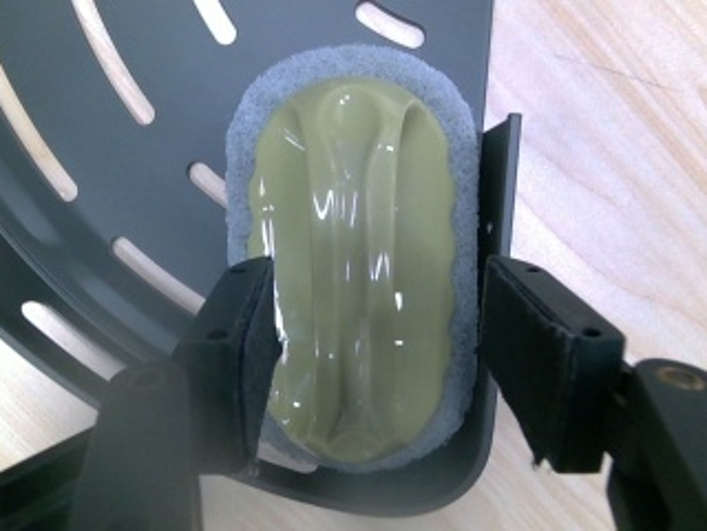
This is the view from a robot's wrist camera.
closer one? the sponge at <356, 266> / the surface at <632, 284> Answer: sponge at <356, 266>
what depth is the surface at <471, 96> at
Give it in m. Answer: 0.167
Estimate how far from the lens the surface at <38, 397> is. Give it in m. Answer: 0.185
Please identify which of the surface at <312, 326> and the surface at <535, 69> is nearest the camera. Answer: surface at <312, 326>
